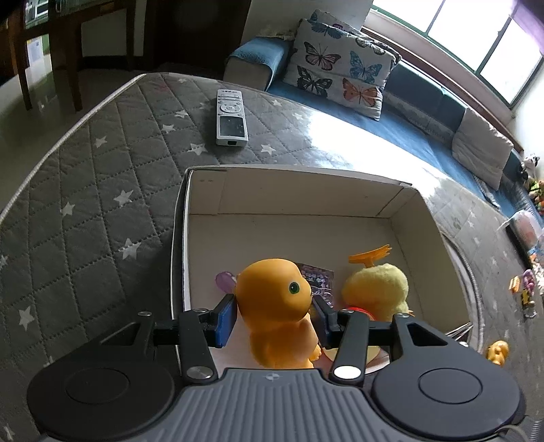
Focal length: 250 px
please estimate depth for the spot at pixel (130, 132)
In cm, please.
30.6 centimeters

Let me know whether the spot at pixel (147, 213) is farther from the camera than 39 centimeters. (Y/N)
N

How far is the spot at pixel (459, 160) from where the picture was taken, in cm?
145.4 centimeters

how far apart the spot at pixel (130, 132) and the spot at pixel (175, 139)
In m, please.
0.077 meters

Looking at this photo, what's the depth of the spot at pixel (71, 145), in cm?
26.8 centimeters

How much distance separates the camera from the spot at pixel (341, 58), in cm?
112.8 centimeters

